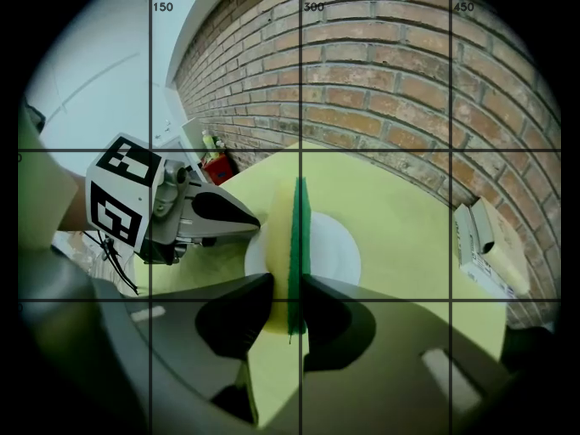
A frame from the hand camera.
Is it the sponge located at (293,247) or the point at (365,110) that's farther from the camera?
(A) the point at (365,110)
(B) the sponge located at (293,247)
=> A
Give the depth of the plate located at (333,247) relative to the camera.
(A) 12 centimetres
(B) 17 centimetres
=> B
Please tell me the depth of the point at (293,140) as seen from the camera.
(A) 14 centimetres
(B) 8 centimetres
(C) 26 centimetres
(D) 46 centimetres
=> D
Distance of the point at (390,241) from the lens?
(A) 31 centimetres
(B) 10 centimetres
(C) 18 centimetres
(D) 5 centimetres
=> C
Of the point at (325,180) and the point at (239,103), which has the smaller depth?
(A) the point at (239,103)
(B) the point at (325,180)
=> B
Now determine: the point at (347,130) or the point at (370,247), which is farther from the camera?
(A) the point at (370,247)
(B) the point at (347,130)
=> B
